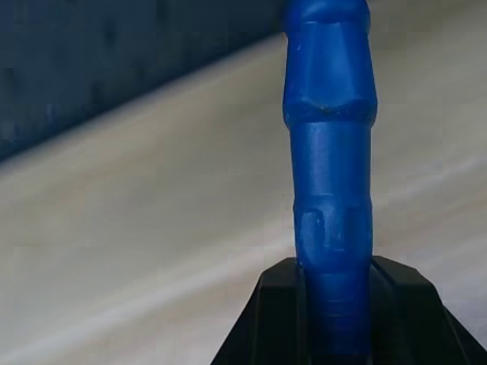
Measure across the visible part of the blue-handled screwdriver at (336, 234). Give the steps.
Actual size ≈ 1.6 cm
Edges: (295, 234), (371, 234)
Apparent size = 371 - 295 = 76 px
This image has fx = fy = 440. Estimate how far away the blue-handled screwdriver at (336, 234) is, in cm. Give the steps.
Depth = focal length * actual size / apparent size = 440 * 1.6 / 76 = 9.3 cm
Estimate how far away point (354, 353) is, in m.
0.089
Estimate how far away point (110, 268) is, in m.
0.207
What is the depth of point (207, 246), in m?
0.195
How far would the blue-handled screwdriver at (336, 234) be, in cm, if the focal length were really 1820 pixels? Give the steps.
Depth = focal length * actual size / apparent size = 1820 * 1.6 / 76 = 38.3 cm
